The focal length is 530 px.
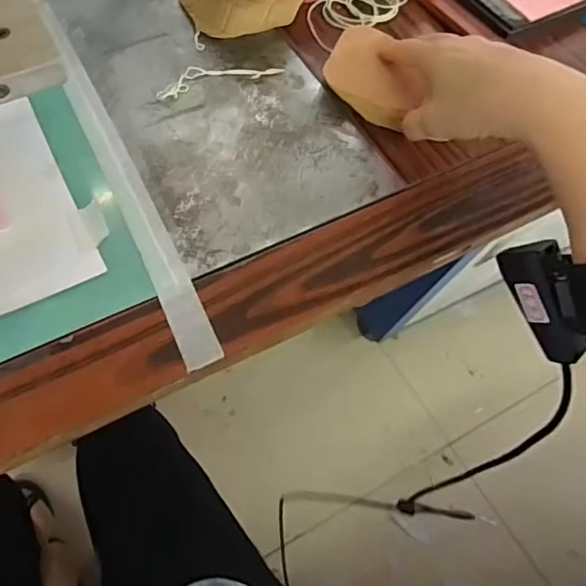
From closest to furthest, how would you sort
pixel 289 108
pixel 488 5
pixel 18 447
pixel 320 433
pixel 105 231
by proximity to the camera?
1. pixel 18 447
2. pixel 105 231
3. pixel 289 108
4. pixel 488 5
5. pixel 320 433

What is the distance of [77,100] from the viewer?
0.386 meters

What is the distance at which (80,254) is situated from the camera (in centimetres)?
33.9

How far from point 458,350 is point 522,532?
0.312m

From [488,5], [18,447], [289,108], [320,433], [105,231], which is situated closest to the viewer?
[18,447]

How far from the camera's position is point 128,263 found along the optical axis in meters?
0.345

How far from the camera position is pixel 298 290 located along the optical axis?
0.363m

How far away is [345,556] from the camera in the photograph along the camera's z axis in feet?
3.448

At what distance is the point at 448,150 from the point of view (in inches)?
17.03

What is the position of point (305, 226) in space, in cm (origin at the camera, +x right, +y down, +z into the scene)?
(0.5, -5.0, 38.0)

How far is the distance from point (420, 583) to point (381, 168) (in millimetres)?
872

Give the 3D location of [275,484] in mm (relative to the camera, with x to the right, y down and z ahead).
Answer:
(-49, 337, 1075)

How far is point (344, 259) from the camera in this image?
377 mm

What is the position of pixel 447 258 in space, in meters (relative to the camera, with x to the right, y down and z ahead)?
(0.104, -0.030, 0.412)

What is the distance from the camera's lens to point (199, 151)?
1.283ft

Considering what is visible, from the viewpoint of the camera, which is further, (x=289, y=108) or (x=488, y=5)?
(x=488, y=5)

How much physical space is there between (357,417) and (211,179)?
80.6cm

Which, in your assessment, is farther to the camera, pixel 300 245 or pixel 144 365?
pixel 300 245

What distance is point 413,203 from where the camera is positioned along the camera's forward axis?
1.321 ft

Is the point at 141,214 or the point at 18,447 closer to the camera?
the point at 18,447

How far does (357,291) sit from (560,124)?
149 millimetres

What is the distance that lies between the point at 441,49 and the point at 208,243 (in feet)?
0.648

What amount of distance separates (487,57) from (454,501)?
96.1 centimetres
